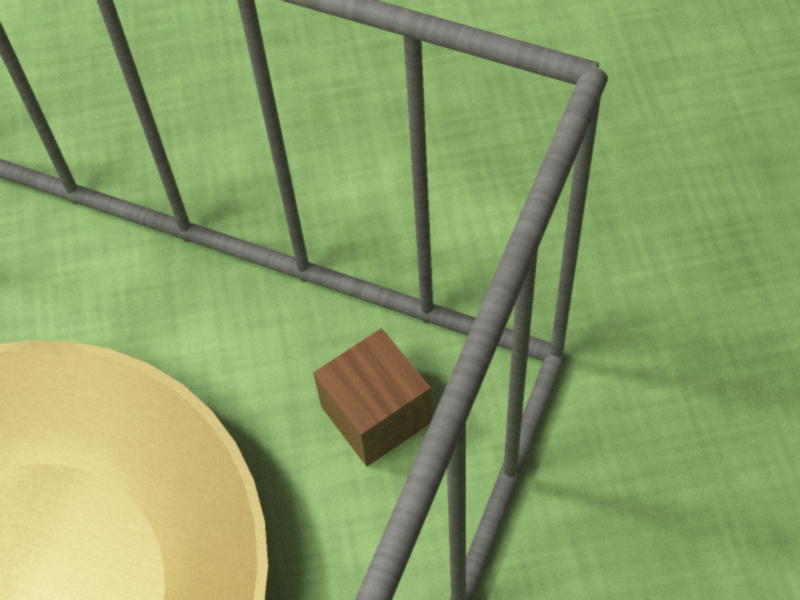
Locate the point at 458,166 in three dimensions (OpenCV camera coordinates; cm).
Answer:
(2.2, -4.9, 47.3)

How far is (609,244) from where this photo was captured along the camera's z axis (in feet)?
1.487

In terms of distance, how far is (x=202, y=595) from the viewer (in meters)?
0.386

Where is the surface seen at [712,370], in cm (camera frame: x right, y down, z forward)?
(10.4, 2.3, 42.8)

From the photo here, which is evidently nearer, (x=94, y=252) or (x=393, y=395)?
(x=393, y=395)

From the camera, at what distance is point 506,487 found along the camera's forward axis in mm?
403

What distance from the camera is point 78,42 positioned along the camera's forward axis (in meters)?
0.510

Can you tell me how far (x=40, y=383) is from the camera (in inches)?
16.39

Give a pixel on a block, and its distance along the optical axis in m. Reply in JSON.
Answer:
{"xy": [374, 396], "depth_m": 0.399}

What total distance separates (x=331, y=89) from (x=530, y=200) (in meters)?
0.226

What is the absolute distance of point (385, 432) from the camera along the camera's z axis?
1.326ft

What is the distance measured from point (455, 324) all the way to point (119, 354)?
11.1 centimetres

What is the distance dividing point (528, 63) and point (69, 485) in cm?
21.1

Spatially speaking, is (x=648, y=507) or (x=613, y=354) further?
(x=613, y=354)

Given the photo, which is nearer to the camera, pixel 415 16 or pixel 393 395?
pixel 415 16

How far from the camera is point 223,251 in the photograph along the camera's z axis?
45.3 centimetres

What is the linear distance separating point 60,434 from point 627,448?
184 millimetres

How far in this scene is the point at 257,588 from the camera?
0.373 m
